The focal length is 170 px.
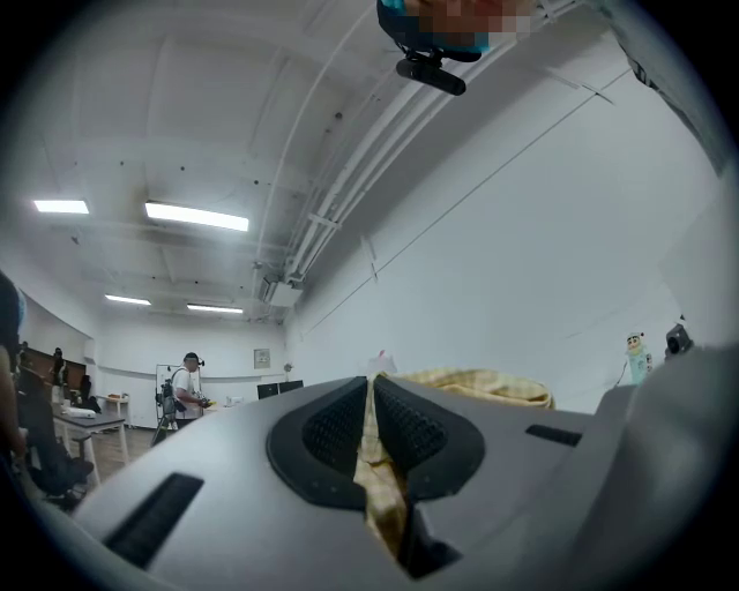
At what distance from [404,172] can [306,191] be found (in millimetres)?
1412

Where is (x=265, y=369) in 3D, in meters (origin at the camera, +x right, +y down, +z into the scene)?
(-2.920, 2.210, 4.313)

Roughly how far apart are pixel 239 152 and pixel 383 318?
2.634 m

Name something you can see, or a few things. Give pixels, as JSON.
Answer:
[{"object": "garment", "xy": [379, 468]}]

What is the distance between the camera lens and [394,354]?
154.6cm

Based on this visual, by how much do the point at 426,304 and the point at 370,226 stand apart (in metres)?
1.217

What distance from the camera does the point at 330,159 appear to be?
1.750 m

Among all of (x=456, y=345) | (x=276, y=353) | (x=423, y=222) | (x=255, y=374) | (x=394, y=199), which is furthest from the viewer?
(x=276, y=353)

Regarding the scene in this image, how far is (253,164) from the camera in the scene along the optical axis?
171.0 centimetres

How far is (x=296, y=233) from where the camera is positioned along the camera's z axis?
251.9 centimetres

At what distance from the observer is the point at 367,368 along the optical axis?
143.0cm

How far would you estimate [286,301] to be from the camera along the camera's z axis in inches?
139.54

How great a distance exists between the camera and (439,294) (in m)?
1.255

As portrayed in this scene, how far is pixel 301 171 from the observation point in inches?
78.93

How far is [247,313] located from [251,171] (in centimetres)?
386.8

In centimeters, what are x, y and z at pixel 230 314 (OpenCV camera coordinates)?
(-380.1, 61.7, 409.3)

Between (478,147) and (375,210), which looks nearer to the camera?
(478,147)

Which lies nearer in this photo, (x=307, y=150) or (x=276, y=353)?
(x=307, y=150)
